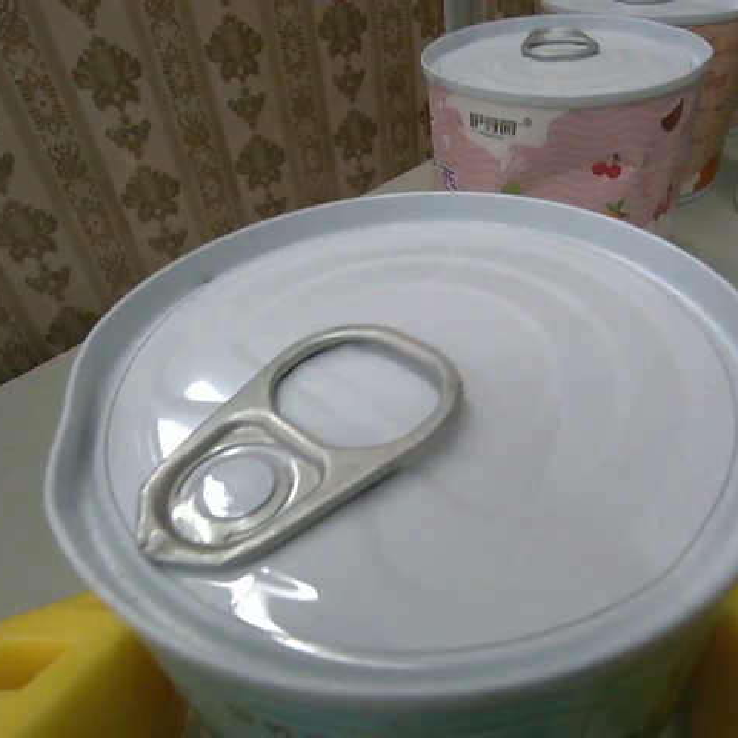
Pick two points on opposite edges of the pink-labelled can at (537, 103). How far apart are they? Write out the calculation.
Physical size: about 6.7 cm
Edge pixels: (429, 82), (691, 135)
Size in pixels = sqrt((691 - 429)^2 + (135 - 82)^2) = 267 px
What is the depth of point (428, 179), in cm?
24.3
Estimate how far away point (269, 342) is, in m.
0.080
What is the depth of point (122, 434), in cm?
6.9
